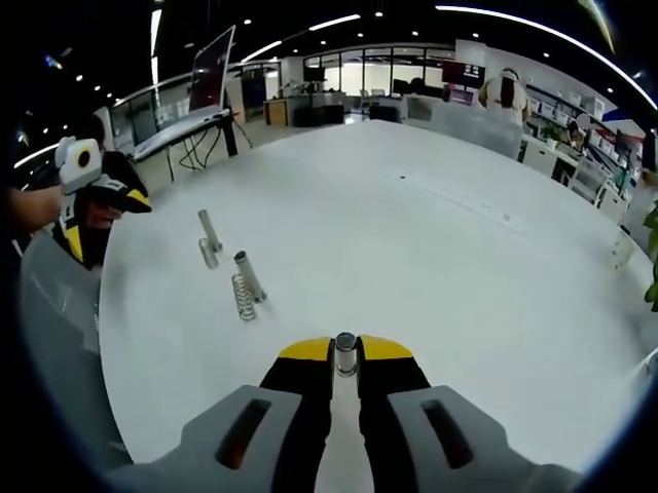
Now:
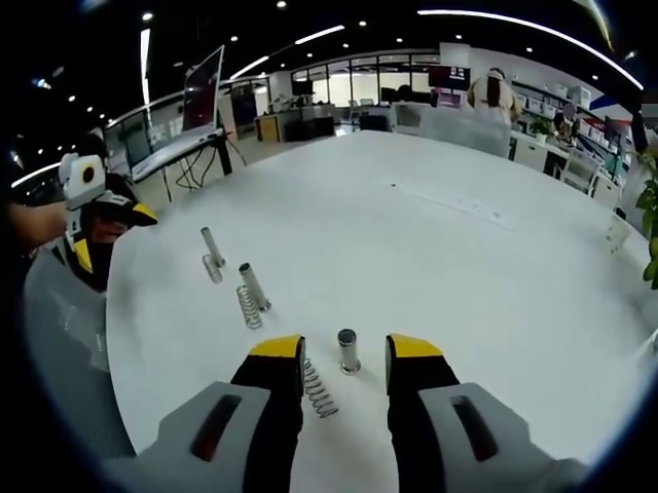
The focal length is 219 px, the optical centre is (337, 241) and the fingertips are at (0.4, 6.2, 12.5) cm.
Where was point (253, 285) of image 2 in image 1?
[248, 274]
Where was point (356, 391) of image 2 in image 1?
[351, 394]
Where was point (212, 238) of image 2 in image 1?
[209, 222]
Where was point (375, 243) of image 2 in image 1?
[381, 237]
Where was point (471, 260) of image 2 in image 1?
[478, 261]
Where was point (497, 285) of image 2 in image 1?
[502, 289]
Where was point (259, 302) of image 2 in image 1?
[254, 293]
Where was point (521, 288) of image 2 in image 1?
[526, 295]
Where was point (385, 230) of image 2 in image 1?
[391, 223]
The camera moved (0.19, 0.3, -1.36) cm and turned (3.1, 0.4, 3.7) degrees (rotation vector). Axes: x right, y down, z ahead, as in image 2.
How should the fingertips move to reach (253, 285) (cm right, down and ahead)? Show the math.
In image 1: (248, 274)
Lens distortion: small
Without the rotation = (248, 274) rotated by (-3.1, -0.4, -3.7) degrees = (248, 292)
Disparity in y = 292 - 285 = 7 px, too small to triangulate
Estimated depth ≈ 19.2 cm
Right of the camera ≈ -7.9 cm
Down from the camera ≈ 4.1 cm
From the fingertips = (right, down, depth) - fingertips = (-7.9, 4.1, 19.2) - (0.4, 6.2, 12.5) = (-8.3, -2.1, 6.7) cm
Between the fingers? no
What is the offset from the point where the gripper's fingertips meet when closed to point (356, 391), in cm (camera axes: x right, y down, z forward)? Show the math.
In image 1: (351, 394)
Lens distortion: large, but it has little effect on this depth
Without the rotation = (351, 394) rotated by (-3.1, -0.4, -3.7) degrees = (361, 411)
Disparity in y = 411 - 391 = 20 px
Pixels from centre = 411 - 241 = 170 px
Depth = (focal length · move down - pixels from centre · move ahead) / disparity = (219 · 0.3 - 170 · (-1.36)) / 20 = (65.7 - (-231.2)) / 20 = 296.9 / 20 = 14.8 cm
Right of the camera ≈ 1.5 cm
Down from the camera ≈ 12.4 cm
From the fingertips = (right, down, depth) - fingertips = (1.5, 12.4, 14.8) - (0.4, 6.2, 12.5) = (1.1, 6.2, 2.3) cm
Between the fingers? no
